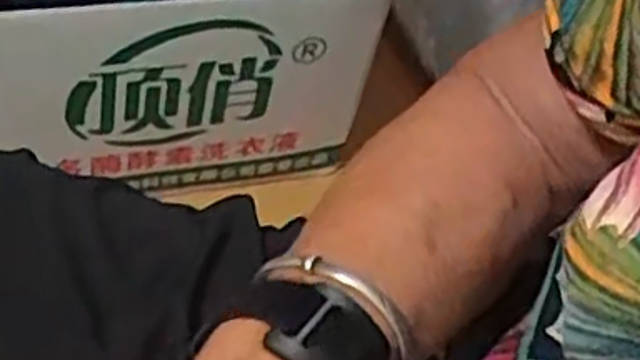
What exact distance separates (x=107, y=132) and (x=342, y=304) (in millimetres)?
591

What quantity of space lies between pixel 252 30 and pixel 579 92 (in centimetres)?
50.8

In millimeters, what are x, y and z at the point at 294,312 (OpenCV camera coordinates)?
(-8, 41, 302)

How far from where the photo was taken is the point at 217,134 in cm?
91.0

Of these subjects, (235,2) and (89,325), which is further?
(235,2)

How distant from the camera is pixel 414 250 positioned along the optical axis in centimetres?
33.7

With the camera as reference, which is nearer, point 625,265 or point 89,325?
point 625,265

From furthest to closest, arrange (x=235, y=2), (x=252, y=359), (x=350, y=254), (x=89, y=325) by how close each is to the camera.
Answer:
1. (x=235, y=2)
2. (x=89, y=325)
3. (x=350, y=254)
4. (x=252, y=359)

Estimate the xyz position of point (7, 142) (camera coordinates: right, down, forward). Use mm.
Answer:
(-278, -33, 826)

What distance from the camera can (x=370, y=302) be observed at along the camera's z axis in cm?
31.6

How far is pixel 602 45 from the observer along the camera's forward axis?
1.079 feet

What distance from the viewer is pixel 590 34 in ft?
1.09

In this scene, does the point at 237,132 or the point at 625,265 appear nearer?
the point at 625,265

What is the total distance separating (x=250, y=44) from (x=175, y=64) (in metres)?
0.07

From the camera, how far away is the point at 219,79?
0.85 m

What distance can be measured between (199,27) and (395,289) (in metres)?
0.51

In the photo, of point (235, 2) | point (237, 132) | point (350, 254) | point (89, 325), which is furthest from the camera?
point (237, 132)

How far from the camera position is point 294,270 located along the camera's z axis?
12.56 inches

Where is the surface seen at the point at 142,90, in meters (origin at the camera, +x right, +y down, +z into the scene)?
(-0.156, -0.079, 0.831)

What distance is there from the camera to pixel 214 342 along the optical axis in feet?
0.98

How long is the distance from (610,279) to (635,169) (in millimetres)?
35

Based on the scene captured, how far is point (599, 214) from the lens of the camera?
313 mm
